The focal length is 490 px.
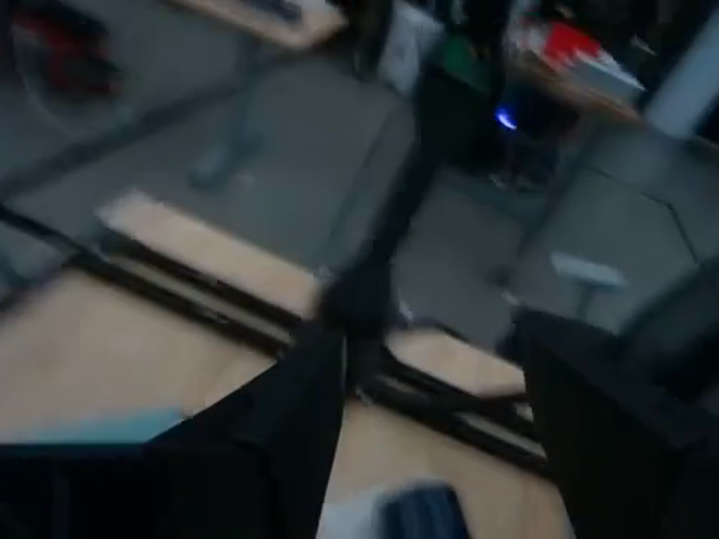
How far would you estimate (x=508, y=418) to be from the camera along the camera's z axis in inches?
26.44

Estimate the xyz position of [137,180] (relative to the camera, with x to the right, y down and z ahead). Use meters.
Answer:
(-1.001, -0.403, 2.282)

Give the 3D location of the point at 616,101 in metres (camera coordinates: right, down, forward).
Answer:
(1.105, -0.726, 1.994)

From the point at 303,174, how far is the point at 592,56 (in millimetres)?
1584

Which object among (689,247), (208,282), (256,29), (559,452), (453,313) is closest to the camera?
(559,452)

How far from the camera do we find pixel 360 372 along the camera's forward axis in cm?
61.9

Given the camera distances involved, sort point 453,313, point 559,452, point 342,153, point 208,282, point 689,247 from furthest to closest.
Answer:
point 689,247 > point 342,153 > point 453,313 > point 208,282 > point 559,452

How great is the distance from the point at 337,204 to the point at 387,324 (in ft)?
6.962

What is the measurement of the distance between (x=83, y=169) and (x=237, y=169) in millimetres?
690

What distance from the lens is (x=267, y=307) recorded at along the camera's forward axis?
0.691 m

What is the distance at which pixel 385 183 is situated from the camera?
3006 millimetres

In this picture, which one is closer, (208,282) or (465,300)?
(208,282)

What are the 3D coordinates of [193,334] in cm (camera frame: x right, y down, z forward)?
(-20.9, 8.3, 63.5)

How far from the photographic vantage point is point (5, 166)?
207.3 cm

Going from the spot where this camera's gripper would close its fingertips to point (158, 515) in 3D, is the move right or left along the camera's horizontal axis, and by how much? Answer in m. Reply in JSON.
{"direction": "left", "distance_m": 0.035}

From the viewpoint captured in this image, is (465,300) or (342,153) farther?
(342,153)

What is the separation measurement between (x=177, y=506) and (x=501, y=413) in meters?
0.693

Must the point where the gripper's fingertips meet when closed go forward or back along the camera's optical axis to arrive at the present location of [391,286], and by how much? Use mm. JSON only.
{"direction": "forward", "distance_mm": 450}

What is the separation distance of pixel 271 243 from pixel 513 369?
1.626 m

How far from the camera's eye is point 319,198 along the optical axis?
2.648 m

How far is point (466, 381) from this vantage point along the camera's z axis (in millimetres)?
708

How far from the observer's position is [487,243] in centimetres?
273.8

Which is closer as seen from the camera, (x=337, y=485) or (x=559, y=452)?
(x=559, y=452)

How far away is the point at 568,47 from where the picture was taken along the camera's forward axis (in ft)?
7.309

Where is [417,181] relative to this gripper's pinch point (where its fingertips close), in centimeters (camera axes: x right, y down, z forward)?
(4.5, -11.7, 42.8)

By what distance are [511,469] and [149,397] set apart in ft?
1.498

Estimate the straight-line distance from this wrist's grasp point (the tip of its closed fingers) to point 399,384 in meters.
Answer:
0.562
